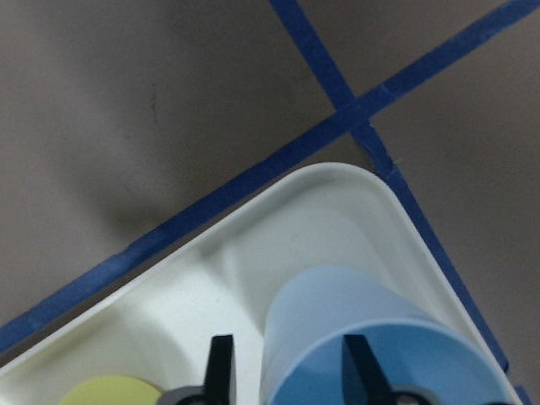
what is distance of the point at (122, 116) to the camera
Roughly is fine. 0.19 meters.
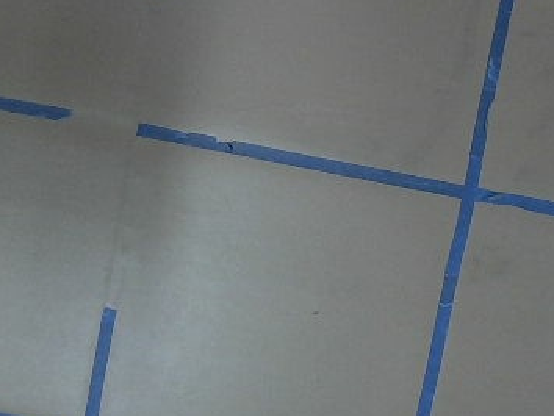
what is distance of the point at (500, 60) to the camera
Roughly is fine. 0.51 meters.
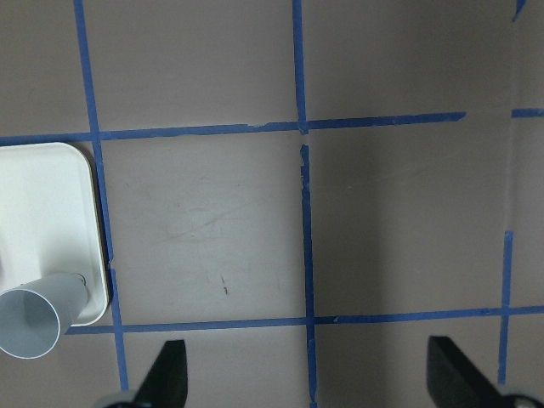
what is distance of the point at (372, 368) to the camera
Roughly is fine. 0.50 meters.
